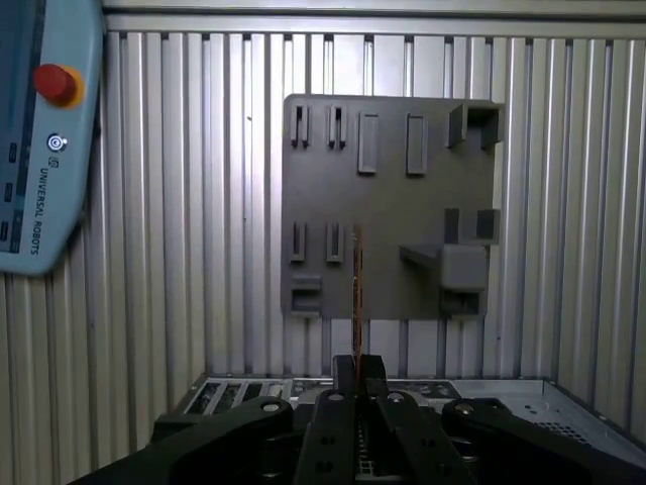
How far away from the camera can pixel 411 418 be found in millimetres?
99

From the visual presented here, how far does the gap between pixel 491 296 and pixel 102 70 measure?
17.46 inches

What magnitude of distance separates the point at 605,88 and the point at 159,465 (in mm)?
487

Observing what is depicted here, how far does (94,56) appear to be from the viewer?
1.155ft

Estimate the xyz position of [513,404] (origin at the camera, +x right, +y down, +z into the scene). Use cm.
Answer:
(17.9, 14.9, 37.4)

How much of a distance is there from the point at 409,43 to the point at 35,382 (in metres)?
0.504

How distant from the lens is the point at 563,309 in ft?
1.328

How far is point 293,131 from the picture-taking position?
36.0 centimetres

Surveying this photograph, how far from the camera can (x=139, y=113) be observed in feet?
1.263

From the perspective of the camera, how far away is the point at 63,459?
1.327 feet

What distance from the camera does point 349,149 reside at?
383mm

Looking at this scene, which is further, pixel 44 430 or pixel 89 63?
pixel 44 430

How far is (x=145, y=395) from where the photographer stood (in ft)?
1.319

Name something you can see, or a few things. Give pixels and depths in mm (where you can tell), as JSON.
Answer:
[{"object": "ram", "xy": [357, 292]}, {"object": "teach pendant", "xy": [41, 151], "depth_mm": 353}, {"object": "tray", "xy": [404, 213], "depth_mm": 388}]

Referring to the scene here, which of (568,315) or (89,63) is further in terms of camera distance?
(568,315)

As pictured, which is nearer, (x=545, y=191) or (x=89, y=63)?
(x=89, y=63)

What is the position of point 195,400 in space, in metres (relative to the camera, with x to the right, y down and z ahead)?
(-0.112, 0.134, 0.346)

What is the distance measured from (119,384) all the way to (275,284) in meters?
0.188
